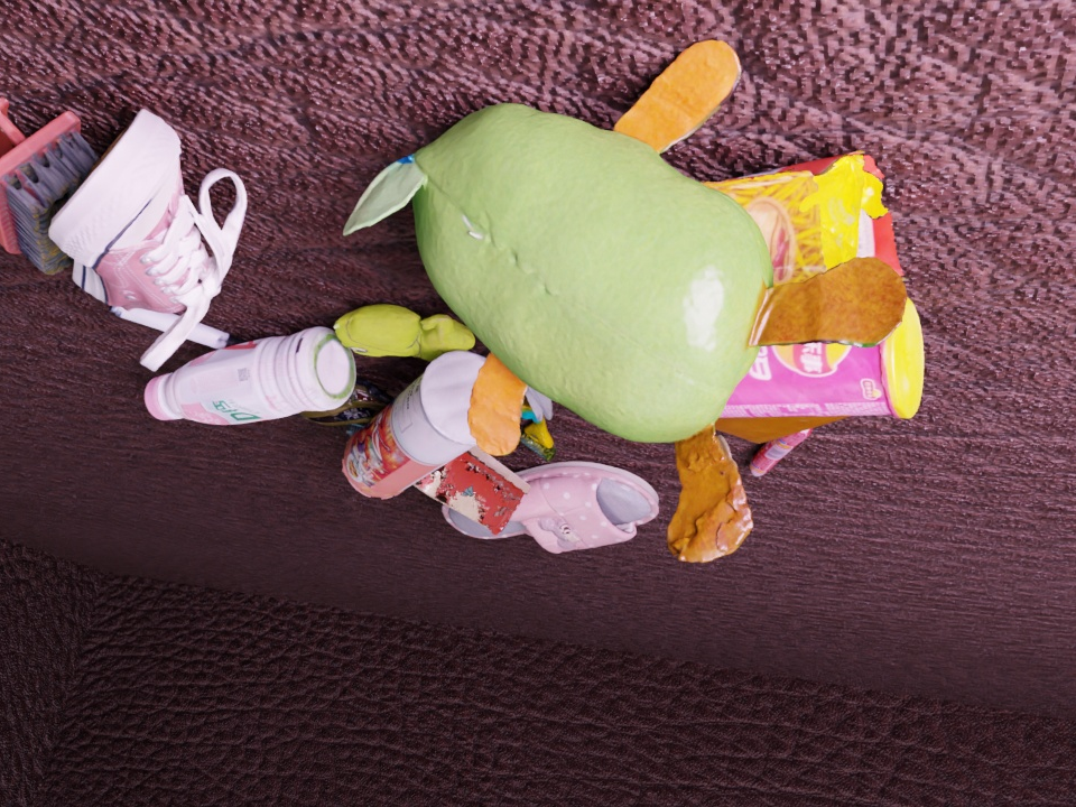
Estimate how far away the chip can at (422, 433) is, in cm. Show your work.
Opposite edges: (351, 485), (484, 359)
Real span across the line of sight ≈ 14.9 cm
Span in pixels = √((484 - 351)² + (485 - 359)²) = 183 px
Focal length ≈ 1030 px
Distance = focal length × real span / span in pixels = 1030 × 14.9 / 183 = 83.9 cm
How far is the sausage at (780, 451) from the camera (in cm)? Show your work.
Opposite edges: (753, 476), (807, 429)
Real span across the line of sight ≈ 6.1 cm
Span in pixels = √((807 - 753)² + (476 - 429)²) = 72 px
Distance = focal length × real span / span in pixels = 1030 × 6.1 / 72 = 87.3 cm
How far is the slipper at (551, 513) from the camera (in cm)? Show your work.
Opposite edges: (449, 523), (657, 493)
Real span across the line of sight ≈ 23.0 cm
Span in pixels = √((657 - 449)² + (523 - 493)²) = 210 px
Distance = focal length × real span / span in pixels = 1030 × 23.0 / 210 = 112.8 cm
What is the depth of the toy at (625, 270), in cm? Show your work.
Opposite edges: (451, 127), (749, 532)
Real span across the line of sight ≈ 23.2 cm
Span in pixels = √((749 - 451)² + (532 - 127)²) = 503 px
Distance = focal length × real span / span in pixels = 1030 × 23.2 / 503 = 47.5 cm
